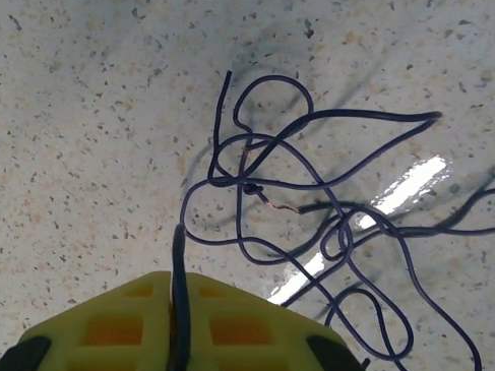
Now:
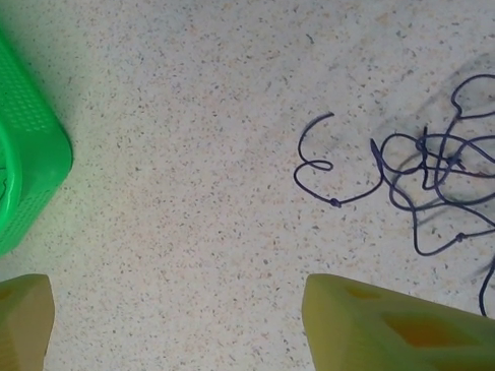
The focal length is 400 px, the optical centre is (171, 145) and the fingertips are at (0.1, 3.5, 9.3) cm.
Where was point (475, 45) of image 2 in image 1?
[234, 30]
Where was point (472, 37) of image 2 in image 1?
[229, 17]
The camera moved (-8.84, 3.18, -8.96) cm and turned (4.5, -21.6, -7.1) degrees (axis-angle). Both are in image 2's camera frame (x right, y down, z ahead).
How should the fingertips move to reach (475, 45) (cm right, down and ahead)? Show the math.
Match in image 1: (234, 30)
Lens distortion: too large to triangulate
Estimated depth ≈ 22.0 cm
Right of the camera ≈ 17.0 cm
Down from the camera ≈ -5.6 cm
From the fingertips = (right, down, depth) - fingertips = (17.0, -5.6, 22.0) - (0.1, 3.5, 9.3) = (16.9, -9.1, 12.7) cm
Would the fingertips close on that exact spot? no
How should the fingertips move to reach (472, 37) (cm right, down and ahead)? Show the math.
Match in image 1: (229, 17)
Lens distortion: too large to triangulate
Estimated depth ≈ 22.0 cm
Right of the camera ≈ 16.8 cm
Down from the camera ≈ -6.1 cm
From the fingertips = (right, down, depth) - fingertips = (16.8, -6.1, 22.0) - (0.1, 3.5, 9.3) = (16.7, -9.6, 12.7) cm
Would the fingertips close on that exact spot? no
